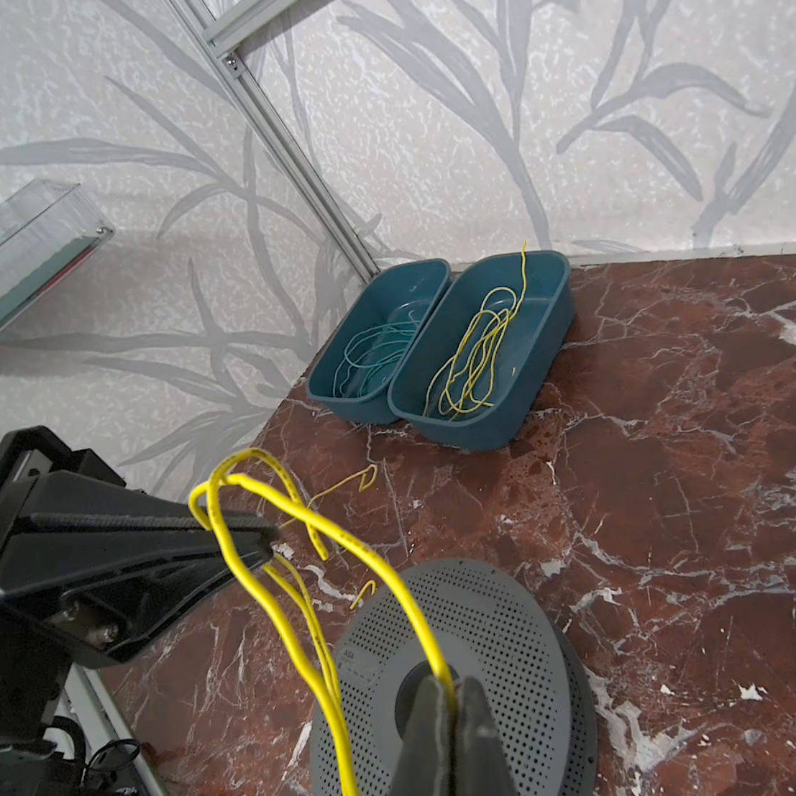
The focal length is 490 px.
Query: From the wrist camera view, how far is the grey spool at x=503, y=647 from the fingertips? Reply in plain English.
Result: Straight-line range from the fingertips to the grey spool at x=503, y=647: 26.0cm.
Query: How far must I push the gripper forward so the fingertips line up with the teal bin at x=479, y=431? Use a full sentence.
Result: The remaining forward travel before the fingers are even with the teal bin at x=479, y=431 is 37.0cm.
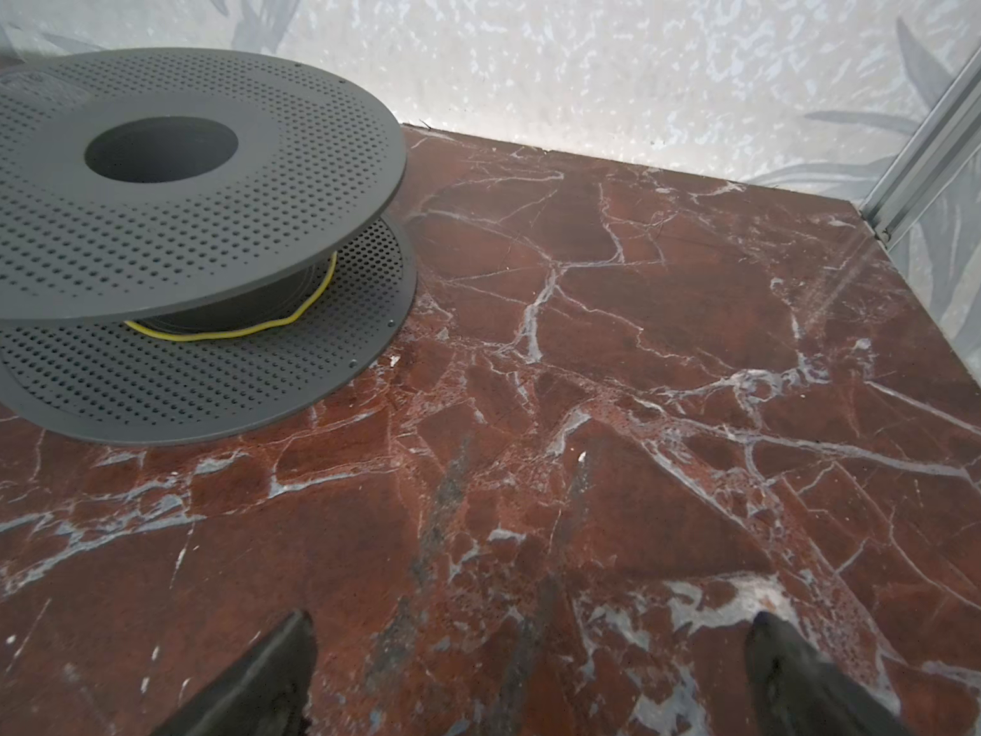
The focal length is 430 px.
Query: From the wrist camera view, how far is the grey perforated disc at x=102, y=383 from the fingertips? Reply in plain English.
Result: Straight-line range from the fingertips to the grey perforated disc at x=102, y=383: 21.0cm.
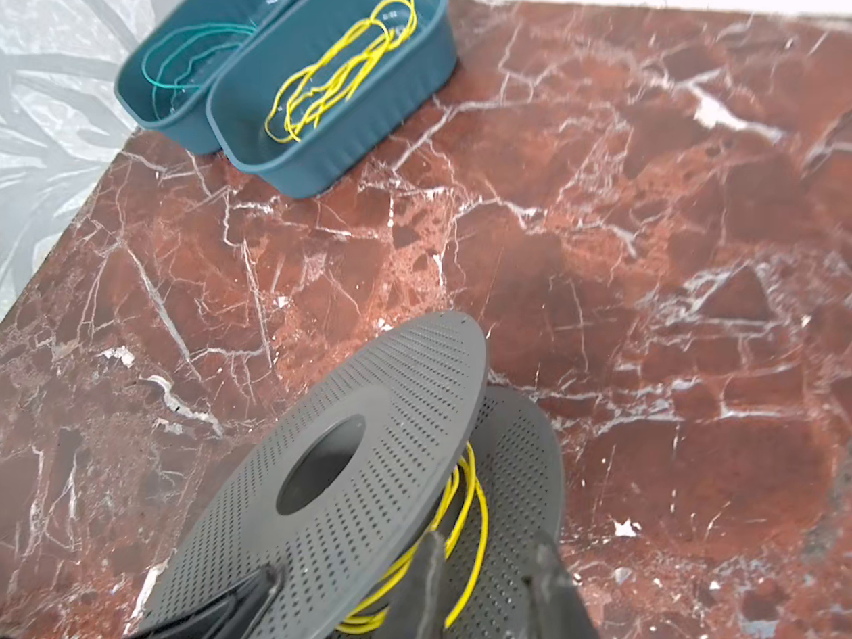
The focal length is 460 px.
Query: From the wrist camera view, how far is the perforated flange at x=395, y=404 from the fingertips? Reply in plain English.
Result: Straight-line range from the fingertips to the perforated flange at x=395, y=404: 12.2cm.
